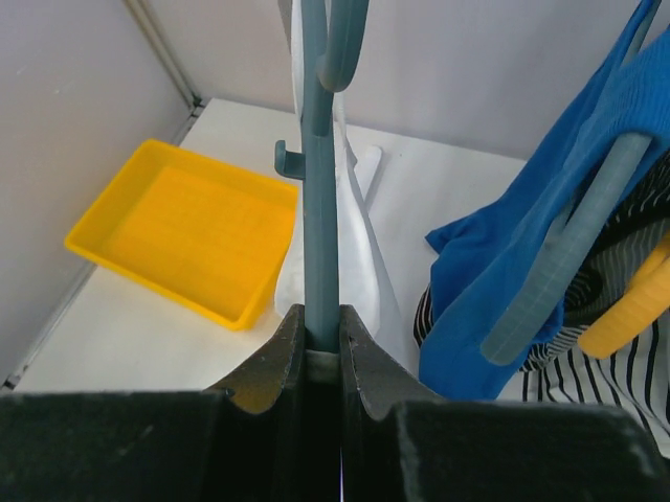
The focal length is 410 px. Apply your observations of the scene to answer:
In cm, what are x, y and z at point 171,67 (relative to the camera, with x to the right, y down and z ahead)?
(-33.5, -38.3, 83.1)

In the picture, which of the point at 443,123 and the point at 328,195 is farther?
the point at 443,123

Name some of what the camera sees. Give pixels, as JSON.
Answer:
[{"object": "hanger", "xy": [320, 208]}]

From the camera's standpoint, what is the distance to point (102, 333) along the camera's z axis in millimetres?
664

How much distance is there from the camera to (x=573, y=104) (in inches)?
15.74

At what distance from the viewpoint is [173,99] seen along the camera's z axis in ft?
2.886

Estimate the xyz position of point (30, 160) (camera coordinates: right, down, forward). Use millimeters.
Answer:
(-486, -150, 647)

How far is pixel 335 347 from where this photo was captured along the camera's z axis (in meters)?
0.120

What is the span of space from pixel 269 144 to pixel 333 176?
0.701 meters

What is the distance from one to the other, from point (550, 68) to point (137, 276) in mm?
669

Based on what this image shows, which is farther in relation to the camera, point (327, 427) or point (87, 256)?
point (87, 256)

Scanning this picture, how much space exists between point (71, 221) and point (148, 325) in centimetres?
26.6

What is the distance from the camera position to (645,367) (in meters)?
0.413

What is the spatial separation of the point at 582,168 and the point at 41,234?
80.2 centimetres

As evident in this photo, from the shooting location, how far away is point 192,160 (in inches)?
29.46

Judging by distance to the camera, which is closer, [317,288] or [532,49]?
[317,288]

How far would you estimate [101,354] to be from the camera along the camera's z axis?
0.647 meters

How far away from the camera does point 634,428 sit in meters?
0.033
